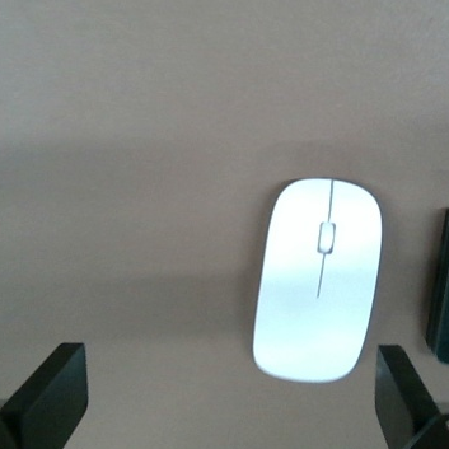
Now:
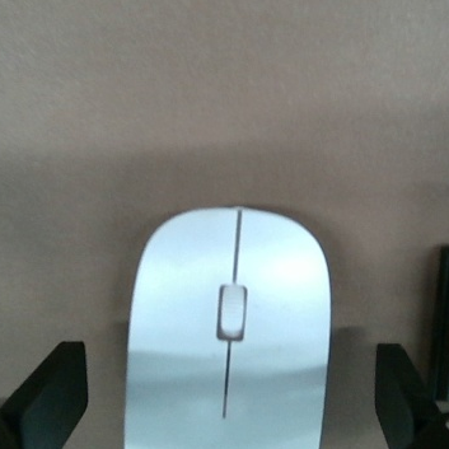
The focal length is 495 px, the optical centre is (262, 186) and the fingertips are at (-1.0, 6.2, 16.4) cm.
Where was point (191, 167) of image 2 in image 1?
[301, 153]
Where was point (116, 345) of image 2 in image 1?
[251, 264]
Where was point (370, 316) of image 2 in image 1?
[399, 250]
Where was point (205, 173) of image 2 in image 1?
[309, 158]
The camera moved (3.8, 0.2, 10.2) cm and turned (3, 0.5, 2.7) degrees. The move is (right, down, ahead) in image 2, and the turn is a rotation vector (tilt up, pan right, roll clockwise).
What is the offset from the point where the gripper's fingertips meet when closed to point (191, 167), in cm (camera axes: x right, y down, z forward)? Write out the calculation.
Match in image 1: (301, 153)
Lens distortion: small
Without the rotation = (301, 153) rotated by (-3, -0.5, -2.7) degrees = (296, 177)
Shift in x = 296 - 191 = 105 px
Pixels from centre = 296 - 262 = 34 px
Depth = (focal length * move right - pixels from centre * move ahead) / shift = (495 * 3.8 - 34 * 10.2) / 105 = (1881 - 346.8) / 105 = 1534.2 / 105 = 14.6 cm
Right of the camera = (x - centre x) * depth / focal length = (191 - 262) * 14.6 / 495 = -2.1 cm
Down from the camera = (y - centre y) * depth / focal length = (167 - 186) * 14.6 / 495 = -0.6 cm
Offset = (right, down, depth) - fingertips = (-2.1, -0.6, 14.6) - (-1.0, 6.2, 16.4) = (-1.1, -6.8, -1.8) cm
Between the fingers? no
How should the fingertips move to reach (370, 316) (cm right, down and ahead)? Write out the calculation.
Match in image 1: (399, 250)
Lens distortion: small
Without the rotation = (399, 250) rotated by (-3, -0.5, -2.7) degrees = (399, 270)
Shift in y = 270 - 316 = -46 px
Pixels from centre = 270 - 186 = 84 px
Depth = (focal length * move down - pixels from centre * move ahead) / shift = (495 * 0.2 - 84 * 10.2) / (-46) = (99 - 856.8) / (-46) = -757.8 / (-46) = 16.5 cm
Right of the camera = (x - centre x) * depth / focal length = (370 - 262) * 16.5 / 495 = 3.6 cm
Down from the camera = (y - centre y) * depth / focal length = (316 - 186) * 16.5 / 495 = 4.3 cm
Offset = (right, down, depth) - fingertips = (3.6, 4.3, 16.5) - (-1.0, 6.2, 16.4) = (4.6, -1.9, 0.1) cm
Between the fingers? maybe
